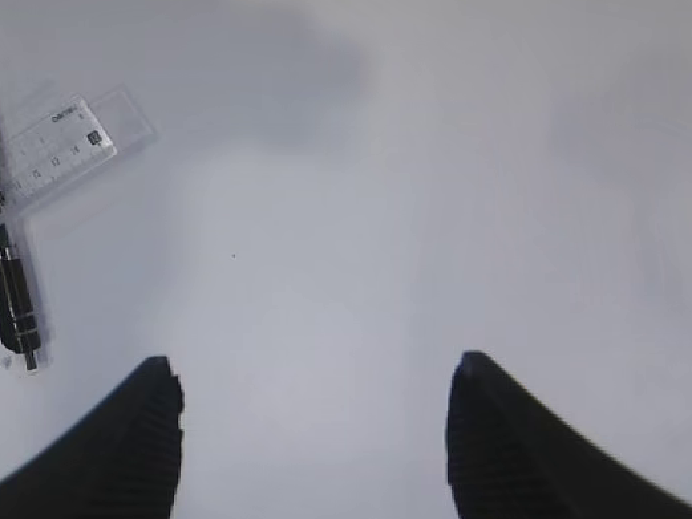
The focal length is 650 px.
Question: So how far is the spot at (308,445) from the spot at (94,432) in centimeters? Digits only.
Answer: 25.3

Question: I'm trying to figure out if the spot at (484,20) or the spot at (94,432) is closer to the camera. Which?
Answer: spot at (94,432)

Question: How far off is the spot at (308,445) from whoever took this picture in centimeters? Digits only.
Answer: 32.9

Question: What's the depth to the spot at (391,5) in centimeters? Digits only.
Answer: 30.8

Question: What is the distance between the spot at (12,48) and the spot at (484,20), measured point to point in centimeters? Digits only.
Answer: 21.9

Question: Say the depth of the spot at (294,381). Give it in centimeters. Digits only.
Answer: 32.4

